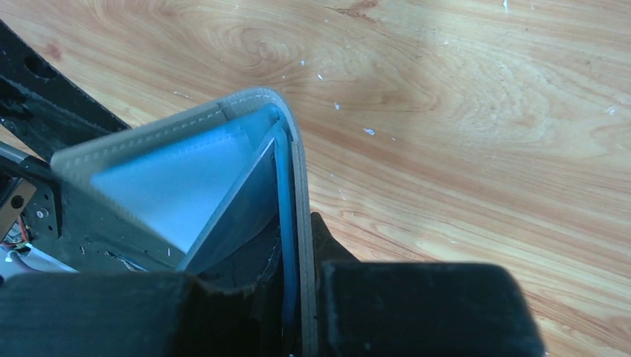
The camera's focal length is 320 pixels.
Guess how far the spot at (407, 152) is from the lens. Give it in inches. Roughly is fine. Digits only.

8

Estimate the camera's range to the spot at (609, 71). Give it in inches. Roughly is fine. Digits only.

6

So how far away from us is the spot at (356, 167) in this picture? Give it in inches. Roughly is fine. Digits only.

8

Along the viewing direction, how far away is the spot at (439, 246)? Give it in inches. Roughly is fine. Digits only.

8

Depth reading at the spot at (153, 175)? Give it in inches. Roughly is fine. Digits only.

5

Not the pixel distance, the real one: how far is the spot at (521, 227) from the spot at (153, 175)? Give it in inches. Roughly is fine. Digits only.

8

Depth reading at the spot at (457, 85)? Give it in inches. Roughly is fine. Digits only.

7

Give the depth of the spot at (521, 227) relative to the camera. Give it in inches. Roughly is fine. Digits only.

8

